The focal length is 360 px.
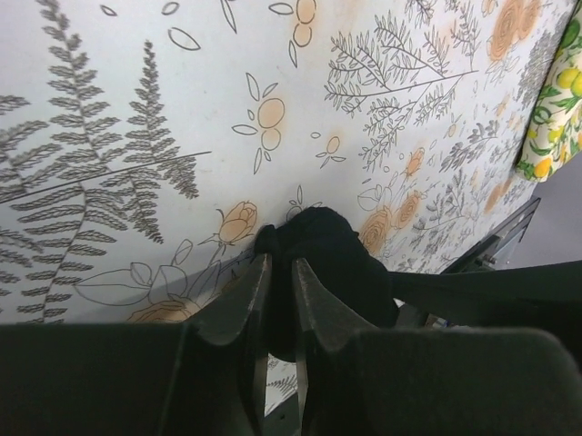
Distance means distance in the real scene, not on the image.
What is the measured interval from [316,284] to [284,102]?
6.8 centimetres

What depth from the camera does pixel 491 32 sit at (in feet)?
0.749

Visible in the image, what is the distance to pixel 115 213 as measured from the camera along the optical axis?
0.345 ft

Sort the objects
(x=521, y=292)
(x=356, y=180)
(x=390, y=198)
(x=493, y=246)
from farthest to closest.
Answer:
1. (x=493, y=246)
2. (x=390, y=198)
3. (x=356, y=180)
4. (x=521, y=292)

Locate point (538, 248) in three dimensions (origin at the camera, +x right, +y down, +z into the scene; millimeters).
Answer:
(470, 50, 651)

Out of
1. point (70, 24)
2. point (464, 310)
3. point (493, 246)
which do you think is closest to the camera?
point (70, 24)

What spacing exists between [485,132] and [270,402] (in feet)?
0.890

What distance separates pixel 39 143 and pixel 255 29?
0.230 feet

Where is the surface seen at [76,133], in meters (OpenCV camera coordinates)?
(-0.052, -0.022, 0.089)

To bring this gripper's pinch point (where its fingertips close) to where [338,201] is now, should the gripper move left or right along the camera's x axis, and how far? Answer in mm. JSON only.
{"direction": "right", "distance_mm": 30}

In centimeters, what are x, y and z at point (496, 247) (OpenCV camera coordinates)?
(31.4, 3.9, 52.4)

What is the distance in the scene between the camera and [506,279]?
14.4 centimetres

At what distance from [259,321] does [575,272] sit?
5.15 inches

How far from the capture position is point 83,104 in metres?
0.087

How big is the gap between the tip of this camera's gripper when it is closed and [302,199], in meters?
0.033

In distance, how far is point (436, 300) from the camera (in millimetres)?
172

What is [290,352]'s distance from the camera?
143mm

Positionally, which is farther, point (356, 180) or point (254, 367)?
point (356, 180)

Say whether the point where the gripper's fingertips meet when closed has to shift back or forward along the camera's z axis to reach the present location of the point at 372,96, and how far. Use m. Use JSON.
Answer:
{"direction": "forward", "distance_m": 0.019}

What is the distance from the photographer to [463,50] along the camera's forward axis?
0.212 meters

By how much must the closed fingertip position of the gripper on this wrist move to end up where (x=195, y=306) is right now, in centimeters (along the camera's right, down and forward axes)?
(-3.5, 1.7, -0.5)

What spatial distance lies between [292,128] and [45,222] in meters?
0.089

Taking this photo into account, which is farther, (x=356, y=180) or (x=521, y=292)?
(x=356, y=180)

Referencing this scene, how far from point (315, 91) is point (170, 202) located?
71mm

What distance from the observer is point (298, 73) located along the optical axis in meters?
0.131

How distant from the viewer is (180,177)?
115mm

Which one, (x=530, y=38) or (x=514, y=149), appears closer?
(x=530, y=38)
